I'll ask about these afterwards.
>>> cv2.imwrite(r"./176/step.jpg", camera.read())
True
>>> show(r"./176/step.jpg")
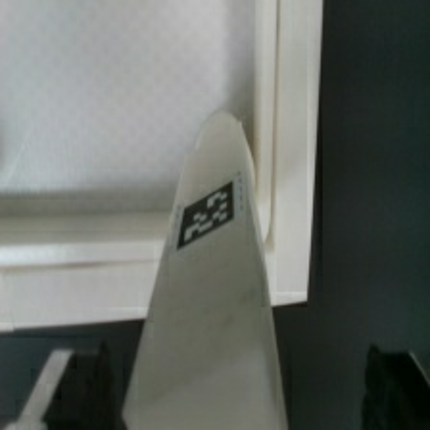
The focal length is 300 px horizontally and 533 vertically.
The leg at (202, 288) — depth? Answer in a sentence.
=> It's about 0.075 m away.
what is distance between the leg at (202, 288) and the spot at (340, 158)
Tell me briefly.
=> Just about 0.139 m.
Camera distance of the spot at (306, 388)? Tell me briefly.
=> Somewhere near 0.222 m.
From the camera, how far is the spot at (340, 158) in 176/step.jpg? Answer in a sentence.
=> That's 0.186 m.
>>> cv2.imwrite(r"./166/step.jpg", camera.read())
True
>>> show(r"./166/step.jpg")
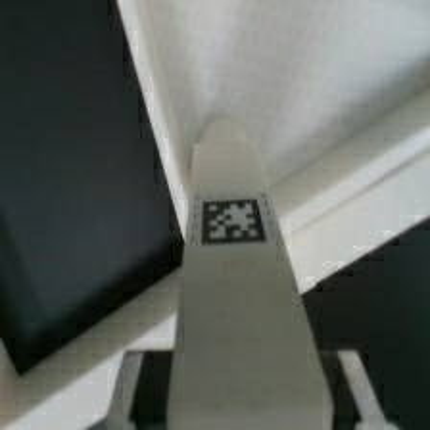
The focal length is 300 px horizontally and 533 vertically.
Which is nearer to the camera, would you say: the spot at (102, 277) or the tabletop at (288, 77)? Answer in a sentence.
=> It's the tabletop at (288, 77).
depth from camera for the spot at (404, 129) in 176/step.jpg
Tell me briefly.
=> 0.183 m, roughly.
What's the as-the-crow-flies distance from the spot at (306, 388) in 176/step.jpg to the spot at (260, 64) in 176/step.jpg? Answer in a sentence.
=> I'd say 0.142 m.
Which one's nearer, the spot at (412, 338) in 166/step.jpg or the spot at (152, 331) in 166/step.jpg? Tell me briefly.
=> The spot at (152, 331) in 166/step.jpg, I think.
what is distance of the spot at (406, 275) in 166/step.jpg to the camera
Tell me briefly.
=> 0.199 m.
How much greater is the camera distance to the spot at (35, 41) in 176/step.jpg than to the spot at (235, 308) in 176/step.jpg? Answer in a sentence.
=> That's about 0.103 m.
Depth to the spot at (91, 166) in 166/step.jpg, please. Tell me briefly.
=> 0.180 m or so.
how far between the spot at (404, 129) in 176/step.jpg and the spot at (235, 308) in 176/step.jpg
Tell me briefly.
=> Estimated: 0.164 m.
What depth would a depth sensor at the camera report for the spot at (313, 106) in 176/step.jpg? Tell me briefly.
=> Depth: 0.151 m.
